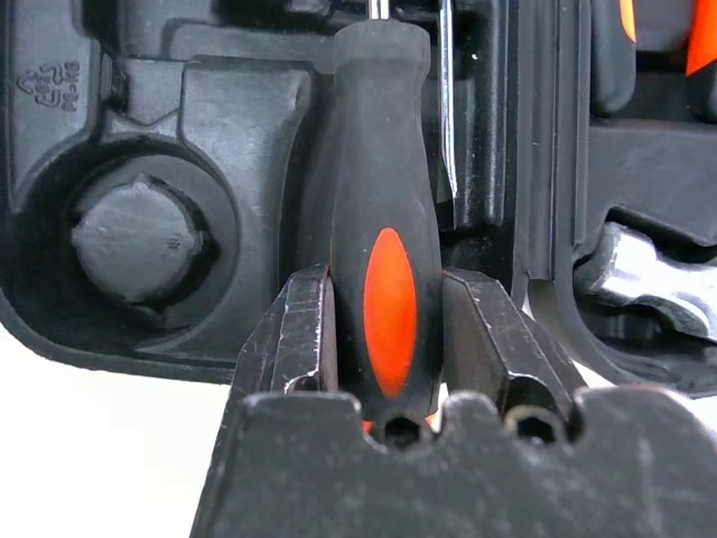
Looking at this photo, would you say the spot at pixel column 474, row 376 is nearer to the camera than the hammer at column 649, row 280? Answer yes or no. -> yes
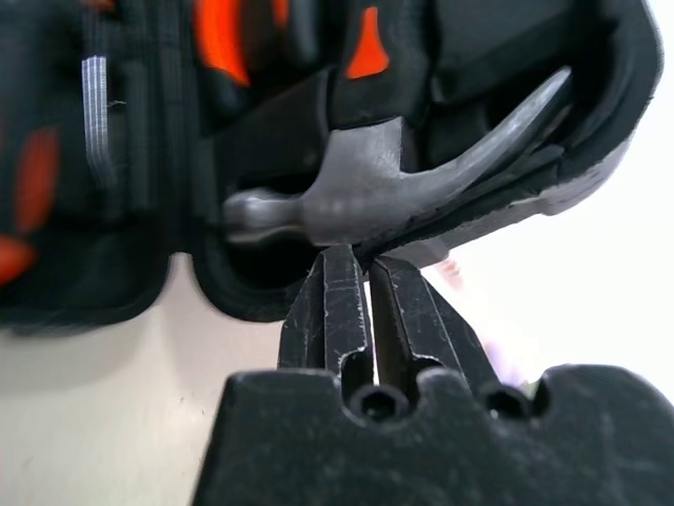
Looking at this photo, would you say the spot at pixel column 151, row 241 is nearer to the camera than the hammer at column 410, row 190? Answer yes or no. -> no
